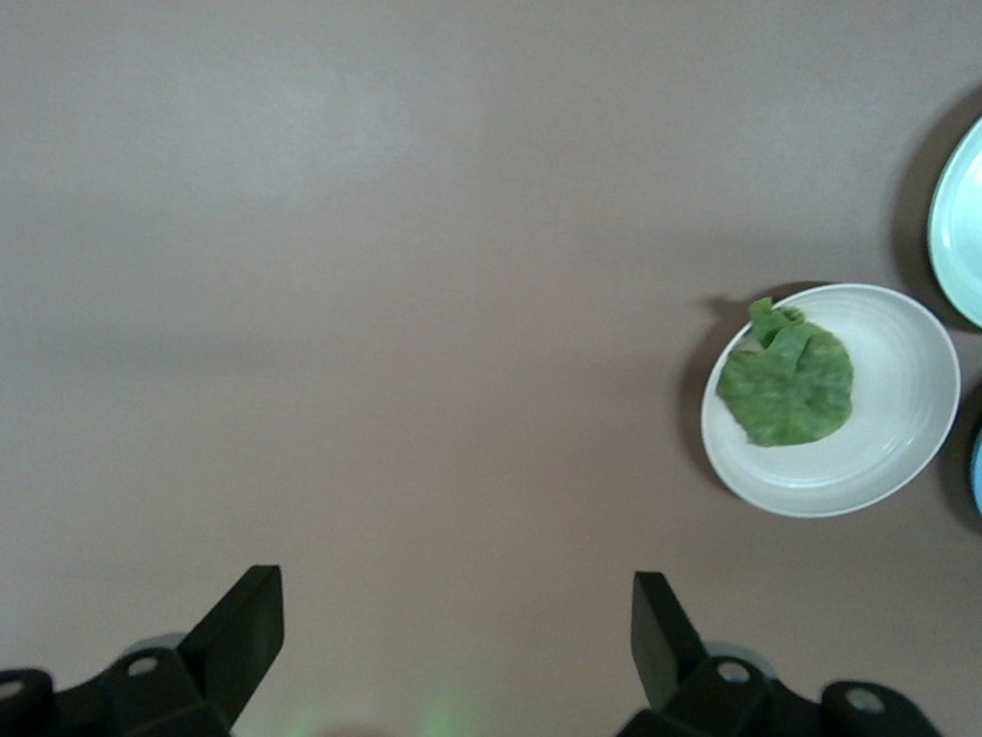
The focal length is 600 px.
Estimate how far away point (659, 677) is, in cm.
12.3
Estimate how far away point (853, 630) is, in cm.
56.4
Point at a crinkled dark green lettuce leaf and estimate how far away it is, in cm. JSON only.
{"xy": [786, 390], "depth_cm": 47.5}
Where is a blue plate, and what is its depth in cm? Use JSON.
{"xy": [956, 208], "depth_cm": 42.8}
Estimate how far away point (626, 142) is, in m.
0.440
